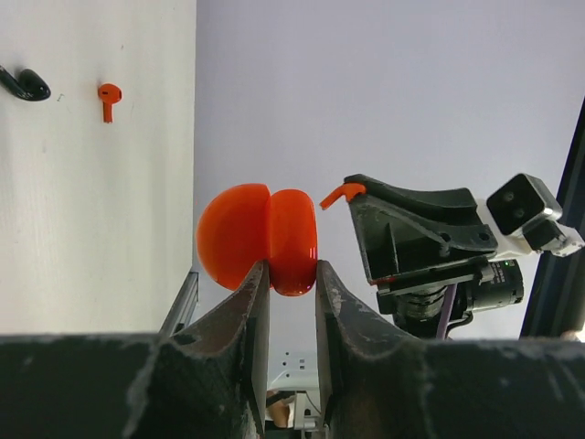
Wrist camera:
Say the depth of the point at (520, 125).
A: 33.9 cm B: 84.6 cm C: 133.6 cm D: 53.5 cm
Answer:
B: 84.6 cm
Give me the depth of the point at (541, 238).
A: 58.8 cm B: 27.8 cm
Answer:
B: 27.8 cm
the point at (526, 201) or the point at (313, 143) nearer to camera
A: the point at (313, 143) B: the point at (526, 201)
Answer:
B: the point at (526, 201)
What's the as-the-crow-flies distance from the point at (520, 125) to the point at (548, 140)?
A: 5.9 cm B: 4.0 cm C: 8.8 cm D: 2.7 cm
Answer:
C: 8.8 cm
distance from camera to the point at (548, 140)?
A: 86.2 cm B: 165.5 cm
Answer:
A: 86.2 cm
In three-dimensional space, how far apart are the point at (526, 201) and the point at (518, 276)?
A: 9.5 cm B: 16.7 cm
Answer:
A: 9.5 cm
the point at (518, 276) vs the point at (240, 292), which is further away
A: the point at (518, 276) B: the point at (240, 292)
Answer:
A: the point at (518, 276)
